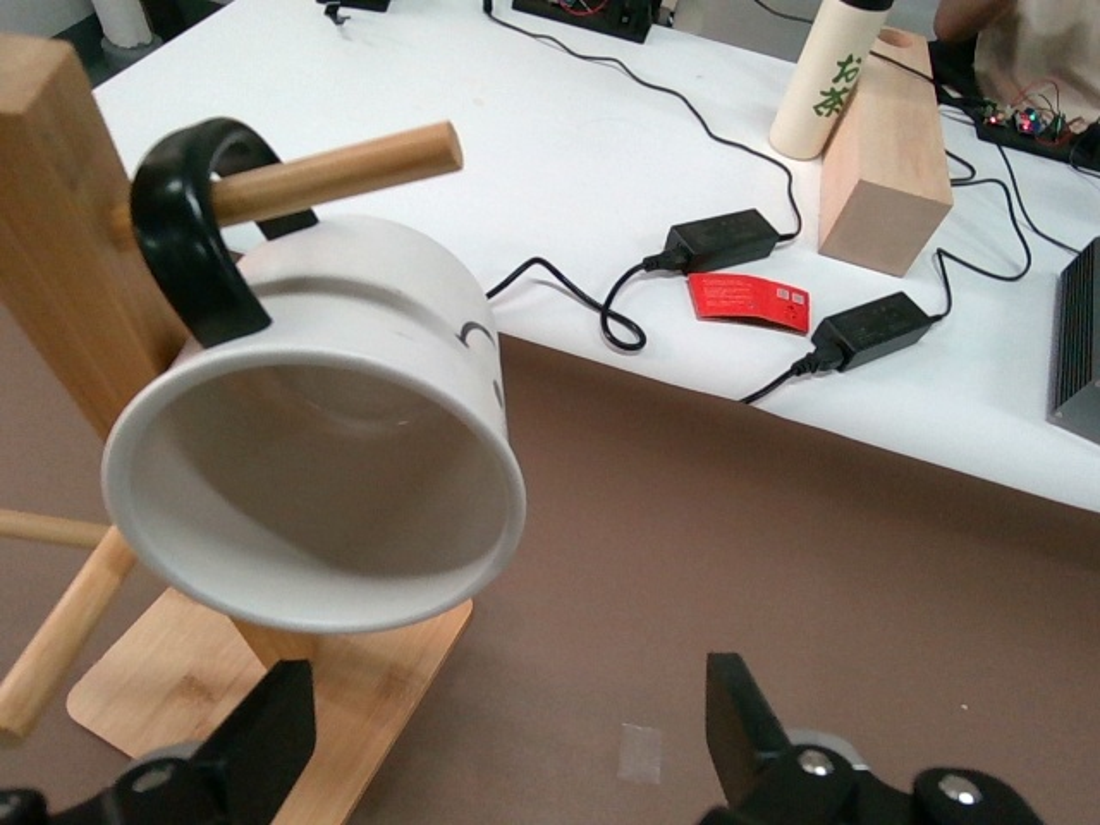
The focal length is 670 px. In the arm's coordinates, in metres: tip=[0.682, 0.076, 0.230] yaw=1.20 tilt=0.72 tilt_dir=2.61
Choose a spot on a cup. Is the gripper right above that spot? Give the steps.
Cup: at (327, 464)
Spot straight below the gripper: (480, 792)
Error right in the picture ≈ -0.060 m
Error up in the picture ≈ 0.068 m
Picture right, in the arm's axes = (cos(yaw), sin(yaw)) = (cos(1.20), sin(1.20)) = (0.362, 0.932)
Picture up, in the arm's axes = (-sin(yaw), cos(yaw)) = (-0.932, 0.362)
Move = error right · picture right + error up · picture up = -0.060 · (0.362, 0.932) + 0.068 · (-0.932, 0.362) = (-0.085, -0.031) m
New position = tip + move = (0.682, 0.076) + (-0.085, -0.031) = (0.597, 0.045) m
Length of the move = √((-0.085)² + (-0.031)²) = 0.090 m
Lined up (within 0.02 m)? 0.090 ≥ 0.02, so no
